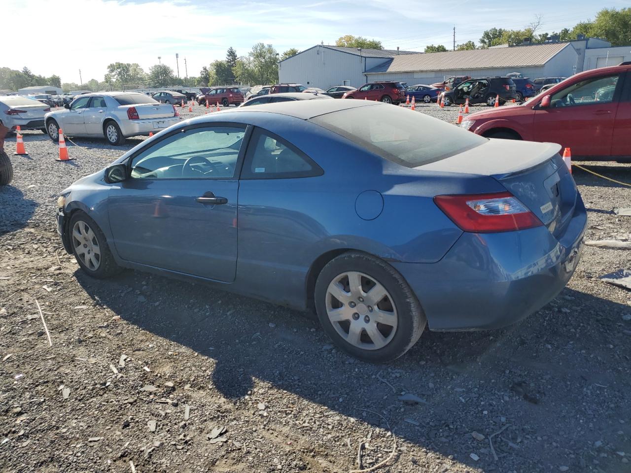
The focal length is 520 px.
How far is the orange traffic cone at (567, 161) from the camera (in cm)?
686.7
